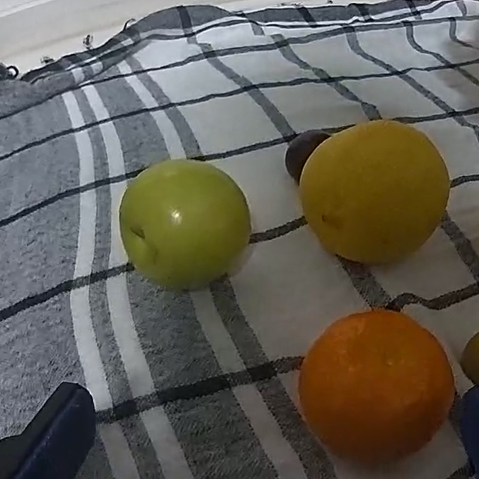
Query: If the box drawn around the round yellow lemon at pixel (375, 185) is expanded until it covers the green apple at pixel (183, 216) too, which vertical edge of the box stays where it was, the right or left one? Format: JSON
Result: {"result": "right"}
Query: If you had to point to where the round yellow lemon at pixel (375, 185) isn't, would you point right or left of centre? Format: JSON
Result: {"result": "left"}
